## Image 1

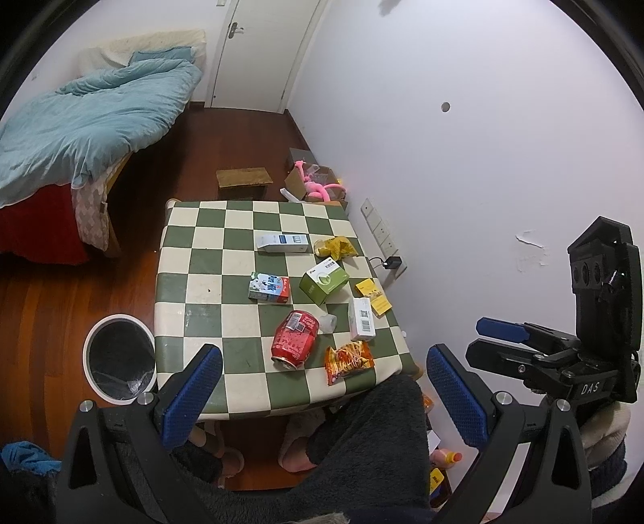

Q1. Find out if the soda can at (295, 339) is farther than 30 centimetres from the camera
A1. yes

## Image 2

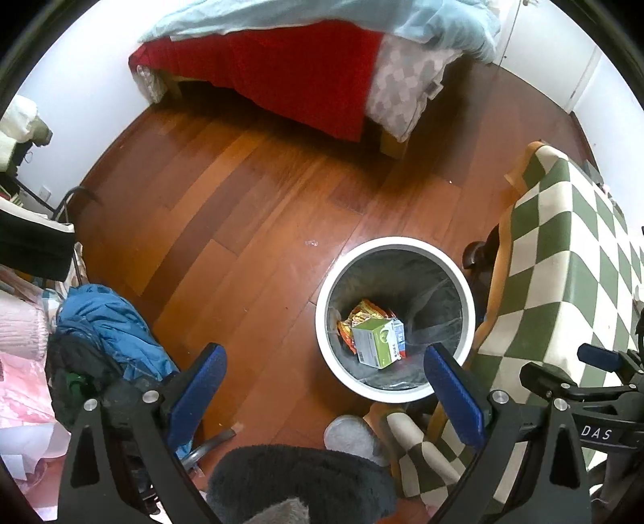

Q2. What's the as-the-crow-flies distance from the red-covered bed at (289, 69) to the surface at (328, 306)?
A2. 69.6 centimetres

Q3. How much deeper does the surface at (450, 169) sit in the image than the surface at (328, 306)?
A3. 39.0 centimetres

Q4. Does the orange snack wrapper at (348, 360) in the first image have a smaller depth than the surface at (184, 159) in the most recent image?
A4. yes

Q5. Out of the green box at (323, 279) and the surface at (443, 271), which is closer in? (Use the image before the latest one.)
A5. the green box at (323, 279)

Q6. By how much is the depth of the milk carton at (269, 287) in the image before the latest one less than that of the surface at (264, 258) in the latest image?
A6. 16.3 centimetres

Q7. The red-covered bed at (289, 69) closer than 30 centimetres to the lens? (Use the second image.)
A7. no

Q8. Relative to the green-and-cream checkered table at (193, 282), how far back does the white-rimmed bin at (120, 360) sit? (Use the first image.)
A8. 7.8 centimetres

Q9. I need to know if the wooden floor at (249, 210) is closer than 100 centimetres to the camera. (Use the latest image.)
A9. yes

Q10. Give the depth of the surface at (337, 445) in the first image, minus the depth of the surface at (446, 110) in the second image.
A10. -47.4 centimetres

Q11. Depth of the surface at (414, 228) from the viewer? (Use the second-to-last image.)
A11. 94.7 centimetres

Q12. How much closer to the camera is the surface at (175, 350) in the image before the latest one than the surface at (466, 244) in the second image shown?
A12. 26.6 centimetres

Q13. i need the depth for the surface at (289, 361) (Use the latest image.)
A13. 58.9 centimetres

